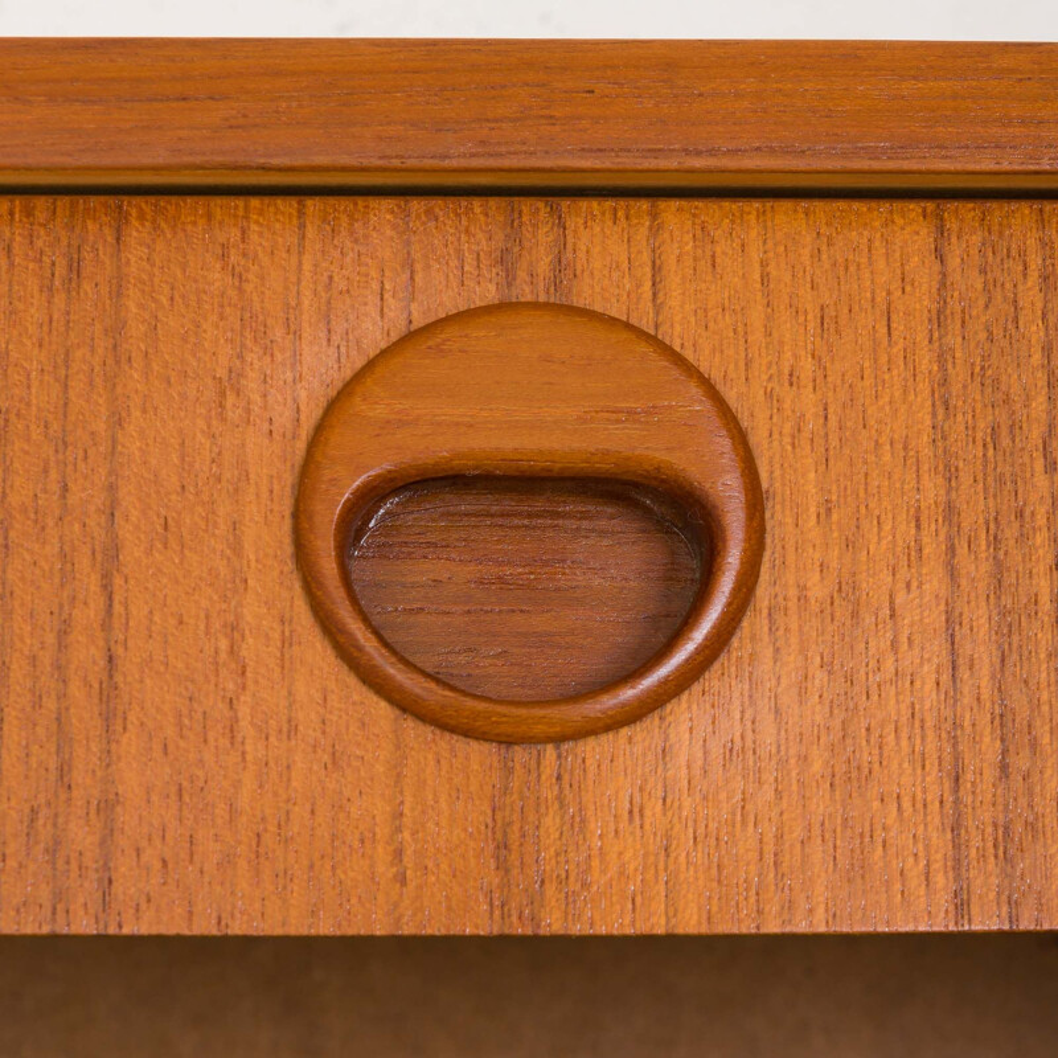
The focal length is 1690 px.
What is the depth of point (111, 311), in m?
0.24
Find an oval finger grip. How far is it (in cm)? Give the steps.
Position in the image: (545, 474)
Edge pixels: (295, 521), (759, 521)
Apparent size = 759 - 295 = 464 px
Actual size ~ 6.5 cm
Depth = focal length * actual size / apparent size = 1690 * 6.5 / 464 = 23.7 cm
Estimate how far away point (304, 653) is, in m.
0.23
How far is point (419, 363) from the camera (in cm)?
23.5
